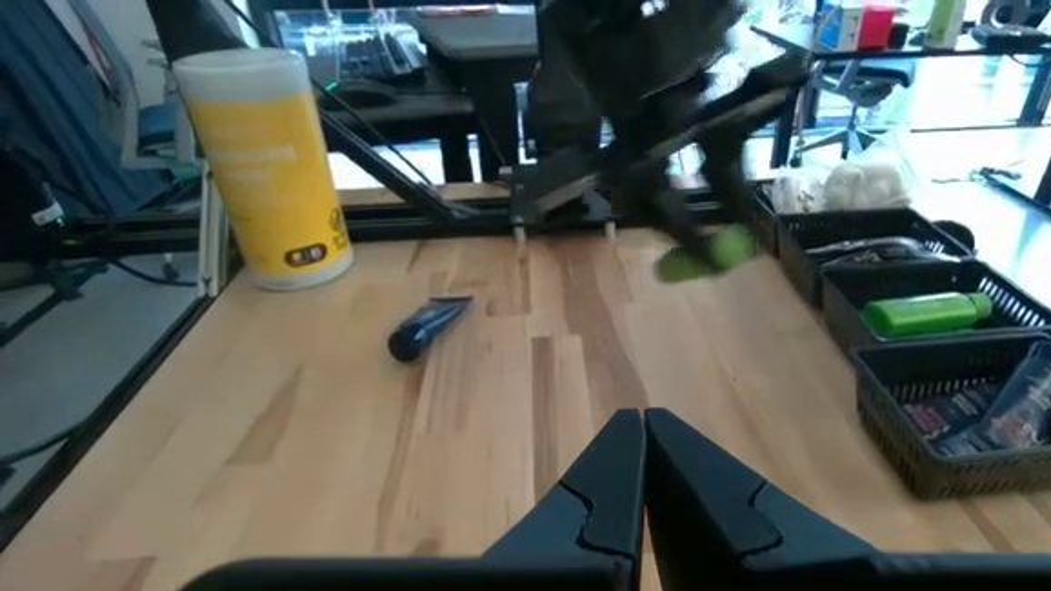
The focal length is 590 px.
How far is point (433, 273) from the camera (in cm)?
62.9
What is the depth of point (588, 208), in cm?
70.4
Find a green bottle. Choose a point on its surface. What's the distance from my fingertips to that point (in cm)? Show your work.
Where the fingertips would meet: at (651, 427), depth ≈ 10.9 cm
Green bottle: at (942, 311), depth ≈ 46.9 cm
Forward = object depth - fingertip depth = 46.9 - 10.9 = 36.0 cm
Right of the fingertips ≈ 26.8 cm
Down from the fingertips ≈ -3.1 cm
Distance = √(forward² + right² + down²) = √(36.0² + 26.8² + (-3.1)²) = 45.0 cm
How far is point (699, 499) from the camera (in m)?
0.071
